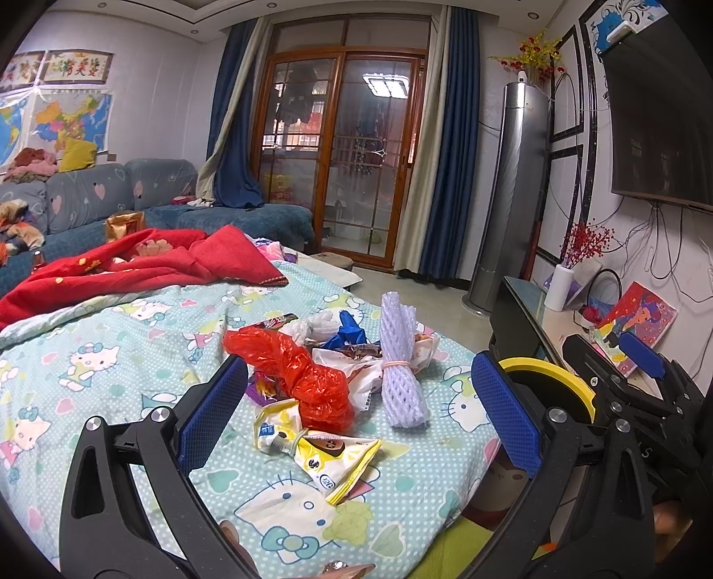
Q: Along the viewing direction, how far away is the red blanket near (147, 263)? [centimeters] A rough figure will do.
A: Approx. 46 centimeters
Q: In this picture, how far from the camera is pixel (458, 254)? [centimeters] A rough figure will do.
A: Approx. 219 centimeters
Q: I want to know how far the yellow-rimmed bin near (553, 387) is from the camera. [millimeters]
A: Approx. 451 millimeters
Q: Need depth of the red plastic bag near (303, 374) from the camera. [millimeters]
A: Approx. 239 millimeters
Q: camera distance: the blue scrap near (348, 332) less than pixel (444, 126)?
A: Yes
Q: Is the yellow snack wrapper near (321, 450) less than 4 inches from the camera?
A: No
